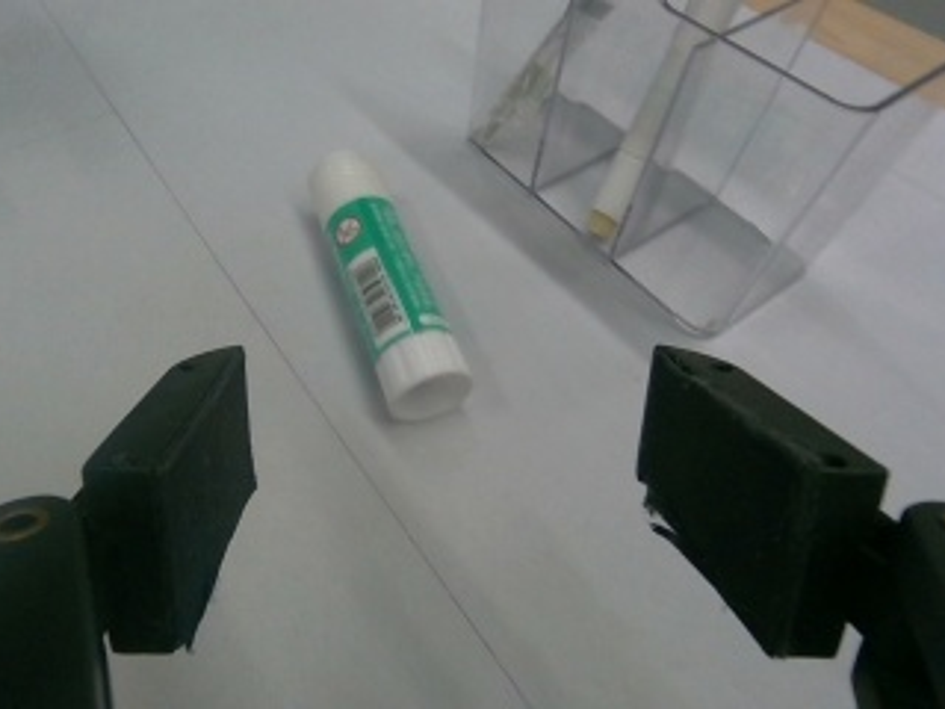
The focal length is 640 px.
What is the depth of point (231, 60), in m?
0.297
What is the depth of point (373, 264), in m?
0.194
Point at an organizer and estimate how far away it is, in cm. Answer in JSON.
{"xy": [710, 163], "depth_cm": 17.1}
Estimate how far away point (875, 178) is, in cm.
17.7
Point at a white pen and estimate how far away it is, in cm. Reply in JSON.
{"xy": [651, 119], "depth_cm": 18.0}
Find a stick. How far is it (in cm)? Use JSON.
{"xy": [391, 285], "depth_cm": 18.9}
